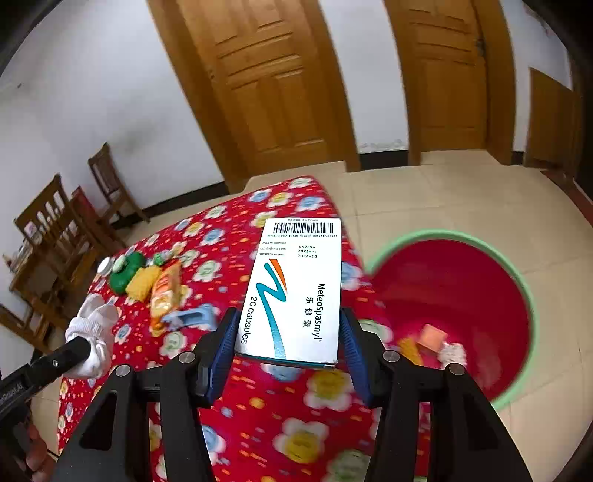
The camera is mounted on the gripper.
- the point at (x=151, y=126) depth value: 127.9 cm
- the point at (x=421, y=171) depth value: 127.0 cm
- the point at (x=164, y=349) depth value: 22.2 cm
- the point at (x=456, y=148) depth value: 133.9 cm
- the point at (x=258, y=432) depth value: 14.2 cm
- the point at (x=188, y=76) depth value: 102.1 cm
